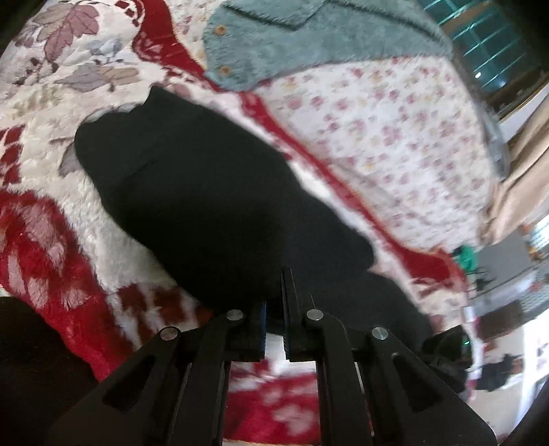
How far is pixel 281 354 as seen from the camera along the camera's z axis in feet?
0.502

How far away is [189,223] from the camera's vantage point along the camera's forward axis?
12.3cm

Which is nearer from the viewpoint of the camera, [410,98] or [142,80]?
[142,80]

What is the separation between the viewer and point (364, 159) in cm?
45.7

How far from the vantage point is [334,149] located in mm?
449

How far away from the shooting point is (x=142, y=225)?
112 mm

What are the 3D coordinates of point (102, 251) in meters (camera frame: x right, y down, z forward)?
(-0.105, 0.017, 0.099)

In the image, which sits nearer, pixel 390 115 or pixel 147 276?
pixel 147 276

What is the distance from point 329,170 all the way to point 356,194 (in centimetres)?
10.1

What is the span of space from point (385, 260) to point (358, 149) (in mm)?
261

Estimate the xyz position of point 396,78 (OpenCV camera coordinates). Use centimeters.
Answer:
(31.9, -37.6, 37.5)

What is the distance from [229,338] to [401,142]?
59.3cm

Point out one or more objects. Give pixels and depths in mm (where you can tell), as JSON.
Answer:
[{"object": "floral sheet", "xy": [394, 137], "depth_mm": 450}, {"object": "beige curtain", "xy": [525, 178]}, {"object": "red-and-white plush blanket", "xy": [44, 233]}]

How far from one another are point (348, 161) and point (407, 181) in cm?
19.9

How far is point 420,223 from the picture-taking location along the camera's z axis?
0.536 m

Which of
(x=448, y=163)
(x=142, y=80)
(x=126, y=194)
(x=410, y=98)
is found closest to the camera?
(x=126, y=194)

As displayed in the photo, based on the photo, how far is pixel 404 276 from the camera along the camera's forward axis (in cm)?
44.1

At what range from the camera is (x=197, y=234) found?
12.4 centimetres
